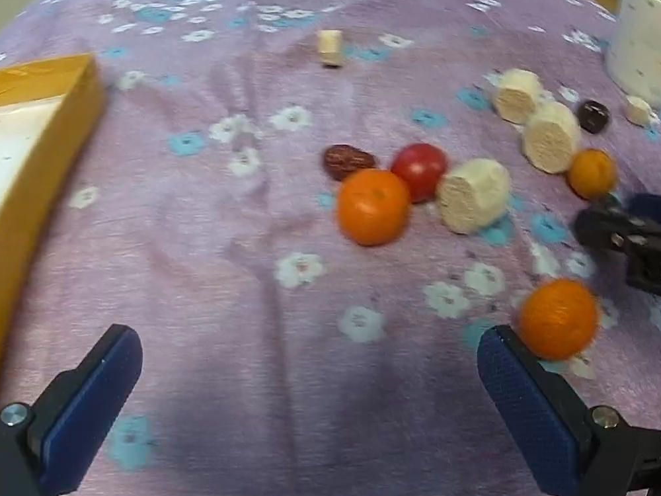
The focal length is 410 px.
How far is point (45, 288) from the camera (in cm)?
17.7
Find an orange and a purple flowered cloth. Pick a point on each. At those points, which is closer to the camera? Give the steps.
Orange: at (375, 197), depth ≈ 17.5 cm
Purple flowered cloth: at (309, 448), depth ≈ 13.1 cm
Depths: 13.1 < 17.5
Answer: purple flowered cloth
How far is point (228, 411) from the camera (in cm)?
14.1
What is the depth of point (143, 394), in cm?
14.5
